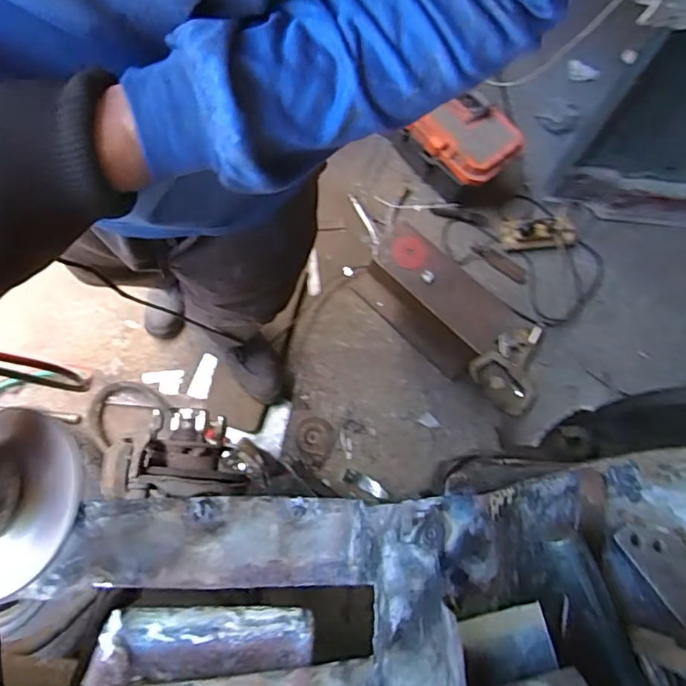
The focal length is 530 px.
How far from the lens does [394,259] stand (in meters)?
1.180

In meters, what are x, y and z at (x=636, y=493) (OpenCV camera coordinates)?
(0.221, 0.111, 0.446)

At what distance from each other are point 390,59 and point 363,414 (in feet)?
3.760

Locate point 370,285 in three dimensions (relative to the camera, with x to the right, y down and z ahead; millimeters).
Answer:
(65, -164, 1417)

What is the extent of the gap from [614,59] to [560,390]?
1.006m

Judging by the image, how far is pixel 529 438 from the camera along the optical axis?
4.559 ft

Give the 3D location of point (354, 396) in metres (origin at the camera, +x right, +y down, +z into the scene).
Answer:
(0.020, 0.123, 1.365)

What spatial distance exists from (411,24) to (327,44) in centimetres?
4.3

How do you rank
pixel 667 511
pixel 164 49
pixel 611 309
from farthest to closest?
1. pixel 611 309
2. pixel 667 511
3. pixel 164 49

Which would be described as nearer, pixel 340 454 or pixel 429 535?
pixel 429 535

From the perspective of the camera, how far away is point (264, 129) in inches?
9.70

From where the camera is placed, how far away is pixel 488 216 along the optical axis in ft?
4.927

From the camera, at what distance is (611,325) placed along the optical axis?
1525 millimetres

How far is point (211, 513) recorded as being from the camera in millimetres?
305

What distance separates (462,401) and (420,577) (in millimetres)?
1081

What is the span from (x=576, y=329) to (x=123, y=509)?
1462 millimetres

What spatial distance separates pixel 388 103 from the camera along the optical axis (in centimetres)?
27.4

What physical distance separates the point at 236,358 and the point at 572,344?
912 mm

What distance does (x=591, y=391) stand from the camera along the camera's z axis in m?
1.424

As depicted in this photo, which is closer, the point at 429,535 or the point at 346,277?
the point at 429,535

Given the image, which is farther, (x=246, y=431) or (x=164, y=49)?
(x=246, y=431)

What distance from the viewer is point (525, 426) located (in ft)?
4.607

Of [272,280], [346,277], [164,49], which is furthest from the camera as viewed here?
[346,277]
